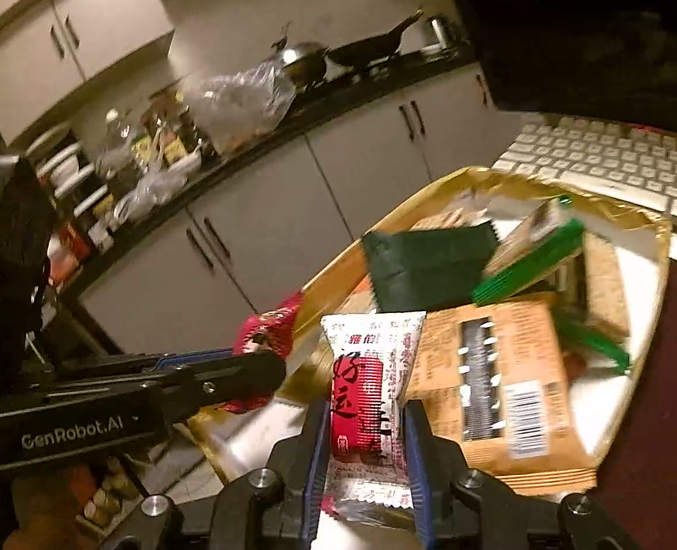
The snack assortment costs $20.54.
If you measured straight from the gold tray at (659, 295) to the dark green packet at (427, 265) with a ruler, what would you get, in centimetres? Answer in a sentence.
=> The 3D distance between the gold tray at (659, 295) and the dark green packet at (427, 265) comes to 12.8cm.
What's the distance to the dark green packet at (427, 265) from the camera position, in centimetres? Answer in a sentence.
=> The photo places the dark green packet at (427, 265) at a depth of 18.8cm.
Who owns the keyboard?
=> I can't tell from the photo who owns the keyboard.
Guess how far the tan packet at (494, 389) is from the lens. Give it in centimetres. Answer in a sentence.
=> The scene depth at the tan packet at (494, 389) is 12.4cm.
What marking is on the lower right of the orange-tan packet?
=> It has a black-and-white barcode.
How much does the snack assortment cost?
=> The snack assortment costs $20.54.
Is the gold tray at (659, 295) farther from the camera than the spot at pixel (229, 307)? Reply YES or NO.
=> NO.
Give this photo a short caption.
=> Robot gripper holding a wrapped snack
